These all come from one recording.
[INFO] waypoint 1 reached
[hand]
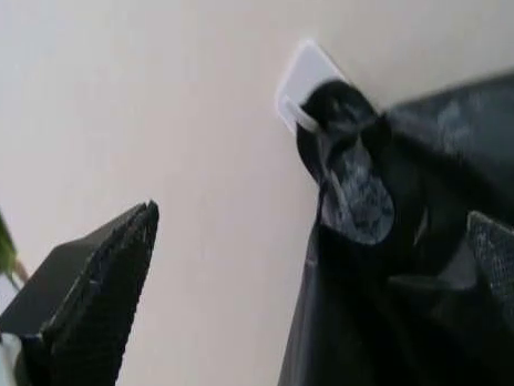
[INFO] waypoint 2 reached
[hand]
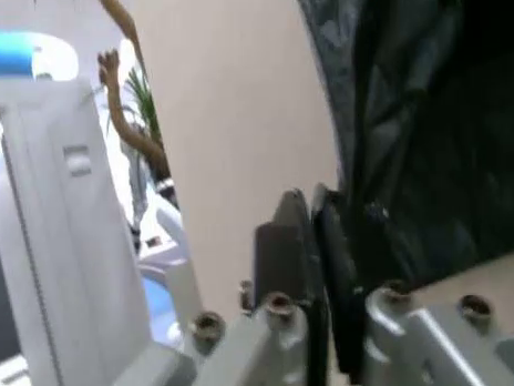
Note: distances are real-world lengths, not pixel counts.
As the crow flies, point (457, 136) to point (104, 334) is 107 cm.
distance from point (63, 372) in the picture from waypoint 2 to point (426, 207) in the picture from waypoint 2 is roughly 103 cm
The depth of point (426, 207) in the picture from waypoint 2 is 32 cm.
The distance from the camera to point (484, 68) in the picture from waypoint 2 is 28 cm.
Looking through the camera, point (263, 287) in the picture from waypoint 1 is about 33 cm away.
